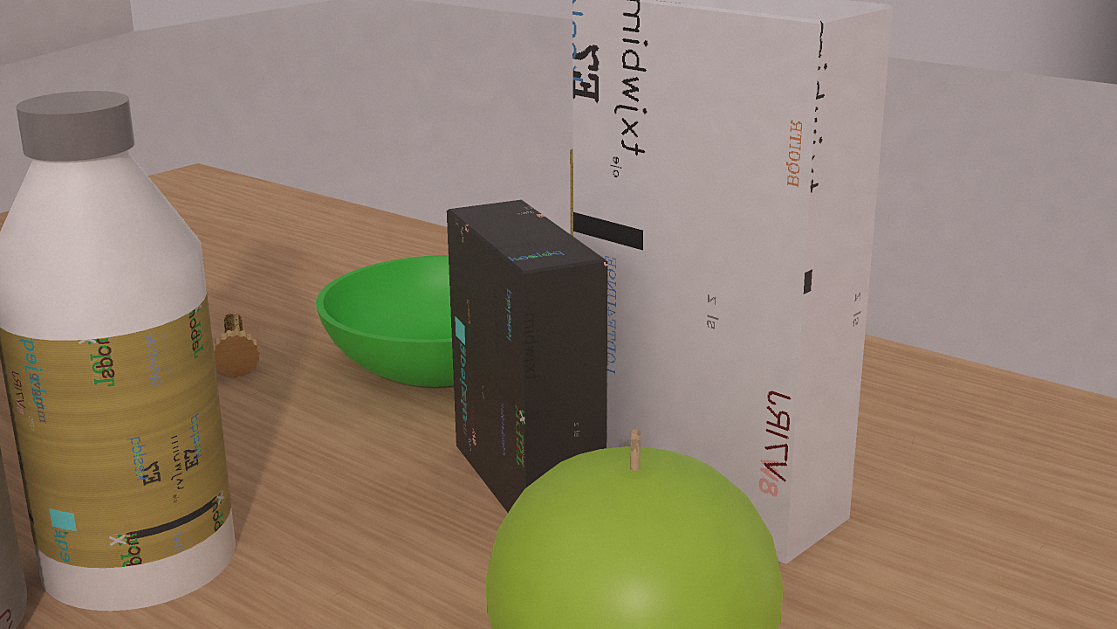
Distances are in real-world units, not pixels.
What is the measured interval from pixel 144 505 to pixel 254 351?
0.170 meters

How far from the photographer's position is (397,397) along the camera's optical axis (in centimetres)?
53.2

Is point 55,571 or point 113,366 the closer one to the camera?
point 113,366

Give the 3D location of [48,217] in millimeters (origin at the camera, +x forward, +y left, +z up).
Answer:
(359, 140, 27)

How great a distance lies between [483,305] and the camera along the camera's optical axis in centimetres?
43.4

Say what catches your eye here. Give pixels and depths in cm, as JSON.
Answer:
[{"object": "box", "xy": [735, 233], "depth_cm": 39.0}, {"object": "bolt", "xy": [236, 349], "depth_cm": 54.7}]

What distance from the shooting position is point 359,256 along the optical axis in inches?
27.36

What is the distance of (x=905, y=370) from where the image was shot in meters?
0.552

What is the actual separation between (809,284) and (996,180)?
10.091 ft

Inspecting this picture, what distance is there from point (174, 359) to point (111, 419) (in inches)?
0.95

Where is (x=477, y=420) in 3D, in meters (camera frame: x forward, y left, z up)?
(0.460, 0.028, -0.037)

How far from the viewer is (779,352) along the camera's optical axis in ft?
1.283

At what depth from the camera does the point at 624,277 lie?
426 millimetres

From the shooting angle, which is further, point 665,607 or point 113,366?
point 113,366

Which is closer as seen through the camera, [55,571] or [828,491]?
[55,571]

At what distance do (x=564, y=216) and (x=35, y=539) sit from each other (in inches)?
104.03

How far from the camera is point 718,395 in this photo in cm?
41.2

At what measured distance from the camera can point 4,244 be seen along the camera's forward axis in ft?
1.198
